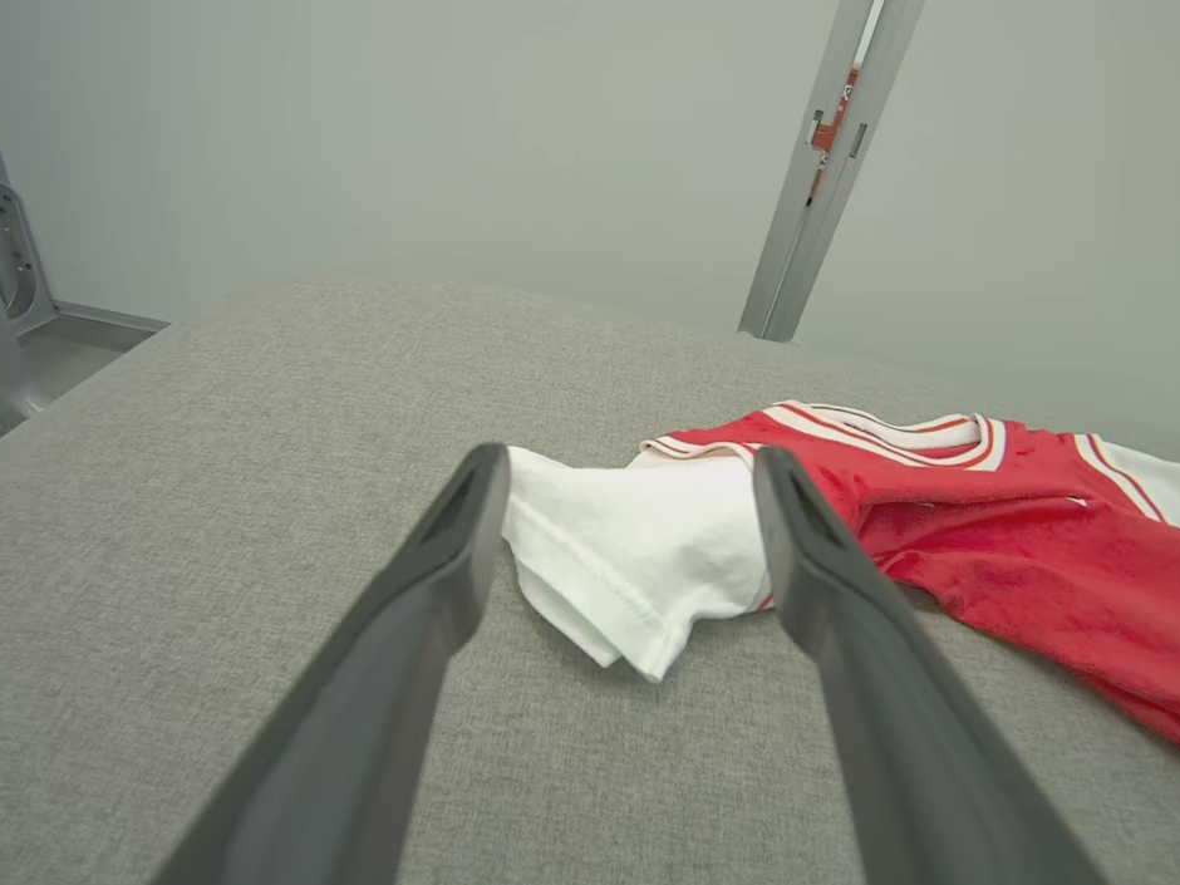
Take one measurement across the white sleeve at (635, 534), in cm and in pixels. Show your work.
True span ≈ 7.2 cm
Endpoints: (630, 663), (639, 459)
Span in the image = sqrt((639 - 630)^2 + (663 - 459)^2) = 204 px
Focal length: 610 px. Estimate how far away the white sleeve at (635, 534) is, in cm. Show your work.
Depth = focal length * true span / span in the image = 610 * 7.2 / 204 = 21.5 cm
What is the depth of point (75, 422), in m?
0.282
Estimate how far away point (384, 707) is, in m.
0.064
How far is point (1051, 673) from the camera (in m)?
0.238
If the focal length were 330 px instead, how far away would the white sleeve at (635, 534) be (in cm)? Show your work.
Depth = focal length * true span / span in the image = 330 * 7.2 / 204 = 11.6 cm
